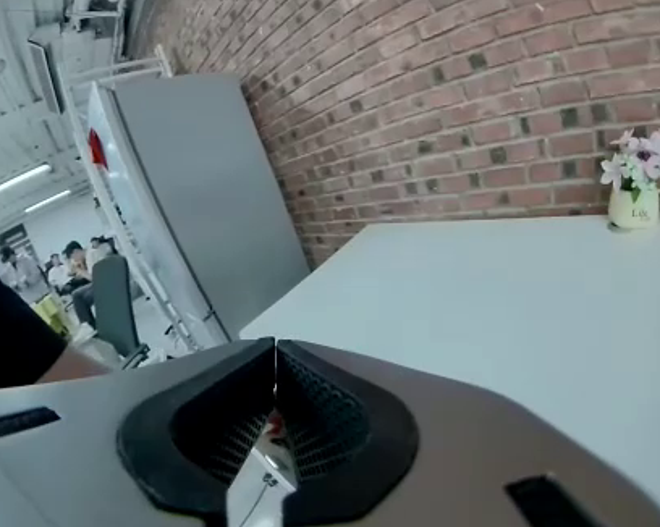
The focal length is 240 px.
the grey cabinet at pixel (203, 207) distance from viewpoint: 28.9 inches
depth at the point at (313, 262): 48.6 inches
the point at (47, 177) / the grey cabinet at pixel (203, 207) distance: 177.0 inches
Euclidean the point at (272, 175)–the point at (78, 52): 79.6 inches
direct distance the point at (190, 104)–the point at (125, 277): 27.2 inches
